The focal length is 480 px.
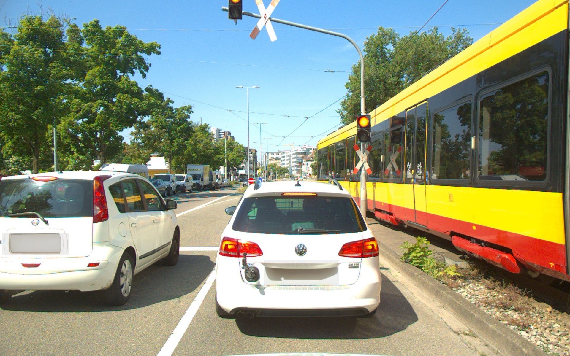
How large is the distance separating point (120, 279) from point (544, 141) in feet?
16.8

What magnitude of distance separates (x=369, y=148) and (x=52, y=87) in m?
17.5

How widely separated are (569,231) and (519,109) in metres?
1.80

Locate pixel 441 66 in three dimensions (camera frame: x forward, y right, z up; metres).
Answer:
(9.85, 3.11, 2.14)

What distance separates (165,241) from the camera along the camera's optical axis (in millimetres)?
7436

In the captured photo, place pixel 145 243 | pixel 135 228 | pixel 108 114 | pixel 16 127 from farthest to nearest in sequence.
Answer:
1. pixel 108 114
2. pixel 16 127
3. pixel 145 243
4. pixel 135 228

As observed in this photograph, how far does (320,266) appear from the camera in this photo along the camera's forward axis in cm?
437

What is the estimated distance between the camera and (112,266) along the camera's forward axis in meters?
5.31

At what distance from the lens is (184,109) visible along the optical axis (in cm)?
5600

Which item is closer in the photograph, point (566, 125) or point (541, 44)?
point (566, 125)

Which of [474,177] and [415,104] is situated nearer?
[474,177]

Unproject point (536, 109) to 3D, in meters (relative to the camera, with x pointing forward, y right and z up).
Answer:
(5.64, 2.91, 0.73)

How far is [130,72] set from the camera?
117 ft

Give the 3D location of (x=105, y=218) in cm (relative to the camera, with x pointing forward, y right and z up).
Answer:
(536, -207, -47)

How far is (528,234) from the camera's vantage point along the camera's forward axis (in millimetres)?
5859

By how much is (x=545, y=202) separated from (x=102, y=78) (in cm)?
3229

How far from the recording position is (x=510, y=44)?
20.3 feet

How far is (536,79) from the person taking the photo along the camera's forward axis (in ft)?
18.6

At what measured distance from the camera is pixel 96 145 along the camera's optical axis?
3591 cm

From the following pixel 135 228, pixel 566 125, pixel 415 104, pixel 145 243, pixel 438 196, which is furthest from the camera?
pixel 415 104

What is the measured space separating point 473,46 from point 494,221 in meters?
2.60

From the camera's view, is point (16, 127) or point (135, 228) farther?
point (16, 127)

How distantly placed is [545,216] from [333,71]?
16209 millimetres
